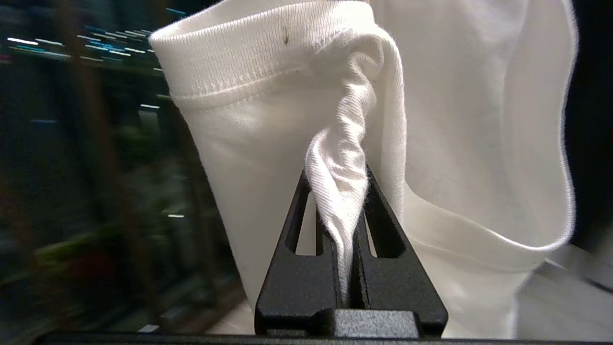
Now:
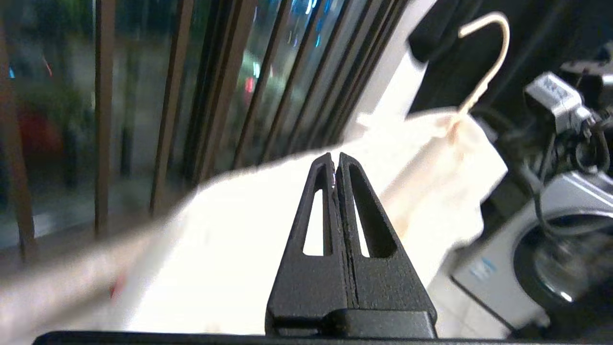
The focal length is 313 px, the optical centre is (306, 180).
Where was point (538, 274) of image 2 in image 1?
out of view
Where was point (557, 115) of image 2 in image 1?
out of view
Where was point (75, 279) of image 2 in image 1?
out of view
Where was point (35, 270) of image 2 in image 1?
out of view
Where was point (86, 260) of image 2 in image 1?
out of view
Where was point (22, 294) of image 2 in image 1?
out of view
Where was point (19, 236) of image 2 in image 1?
out of view
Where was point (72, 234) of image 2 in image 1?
out of view
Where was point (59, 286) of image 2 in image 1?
out of view
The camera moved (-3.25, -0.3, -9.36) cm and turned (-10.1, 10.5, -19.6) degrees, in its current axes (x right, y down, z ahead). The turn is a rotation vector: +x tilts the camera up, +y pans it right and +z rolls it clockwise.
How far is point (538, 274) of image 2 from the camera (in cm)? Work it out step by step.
Match in image 1: out of view, so can't triangulate
Depth by eye ≈ 146.2 cm
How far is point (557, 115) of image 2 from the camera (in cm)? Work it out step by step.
Match in image 1: out of view, so can't triangulate
Depth by eye ≈ 32.7 cm
